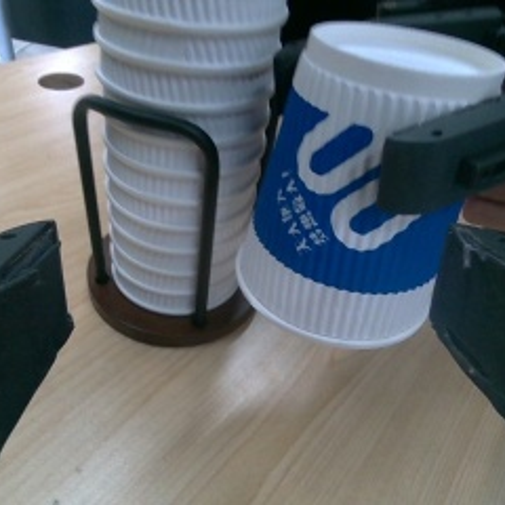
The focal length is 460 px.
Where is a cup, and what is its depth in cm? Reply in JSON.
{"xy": [337, 259], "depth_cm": 14.0}
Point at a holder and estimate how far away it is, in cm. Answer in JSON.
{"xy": [154, 329], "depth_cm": 24.7}
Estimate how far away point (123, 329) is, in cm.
25.1
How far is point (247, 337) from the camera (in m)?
0.26
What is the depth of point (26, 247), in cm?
8.6
